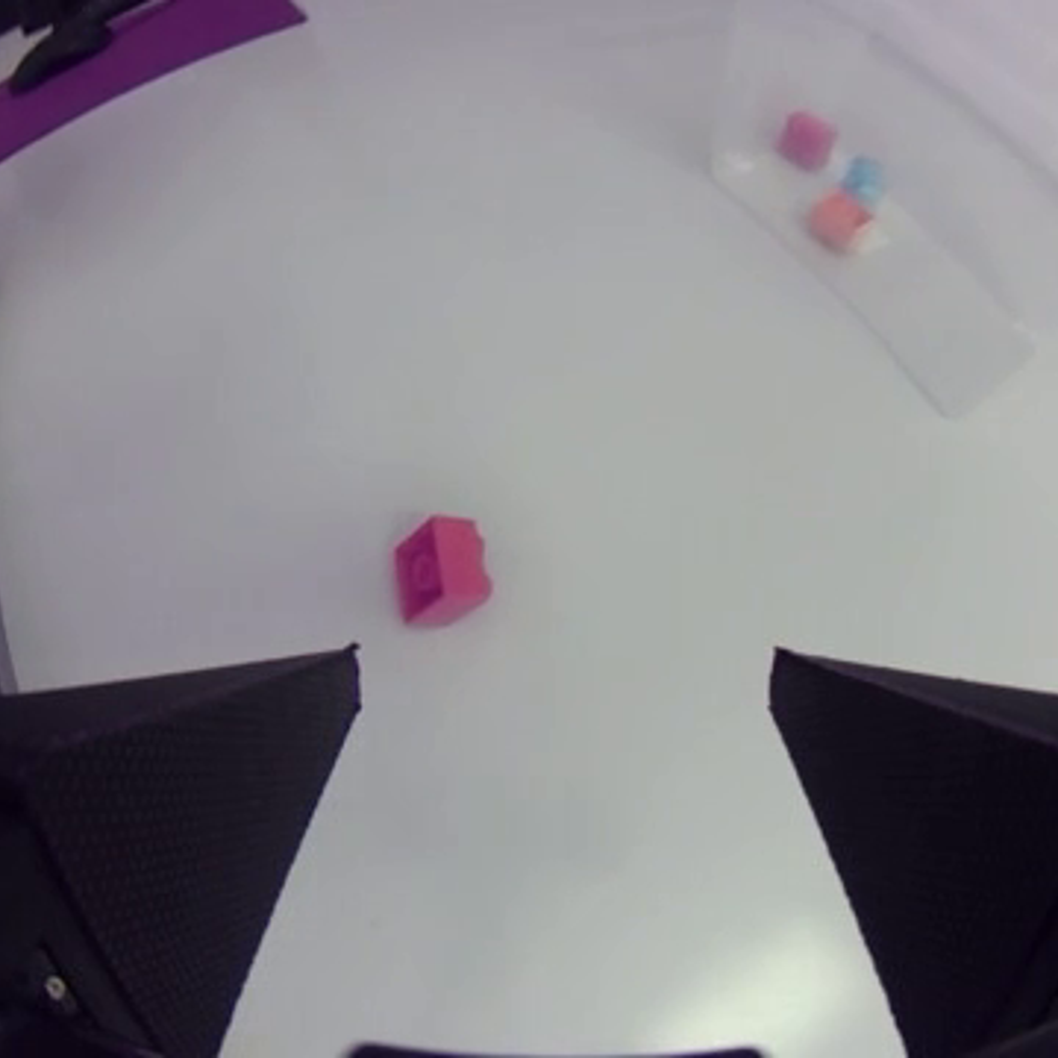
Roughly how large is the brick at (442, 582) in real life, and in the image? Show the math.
Actual size ≈ 3.7 cm
Opposite edges: (429, 519), (451, 620)
Size in the image = √((451 − 429)² + (620 − 519)²) = 103 px
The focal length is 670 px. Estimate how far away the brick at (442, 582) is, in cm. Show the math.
Distance from the camera = focal length × actual size / size in the image = 670 × 3.7 / 103 = 24.1 cm
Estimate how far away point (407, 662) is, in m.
0.245
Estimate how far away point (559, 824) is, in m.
0.224
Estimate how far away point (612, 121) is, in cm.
41.4
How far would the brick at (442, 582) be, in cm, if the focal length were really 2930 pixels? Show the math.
Distance from the camera = focal length × actual size / size in the image = 2930 × 3.7 / 103 = 105.3 cm
